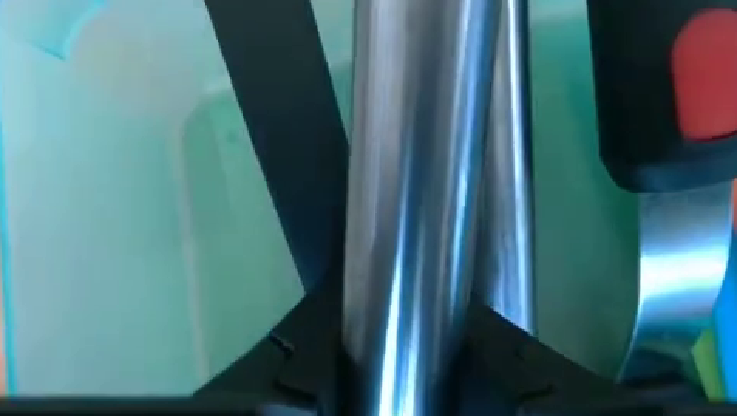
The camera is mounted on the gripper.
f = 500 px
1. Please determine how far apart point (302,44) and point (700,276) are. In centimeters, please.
9.7 cm
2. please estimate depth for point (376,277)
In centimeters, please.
6.8 cm
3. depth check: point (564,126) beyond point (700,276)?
Yep
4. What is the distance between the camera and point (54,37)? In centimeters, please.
16.9 cm
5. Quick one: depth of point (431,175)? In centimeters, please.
6.5 cm
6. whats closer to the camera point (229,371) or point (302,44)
Point (229,371)
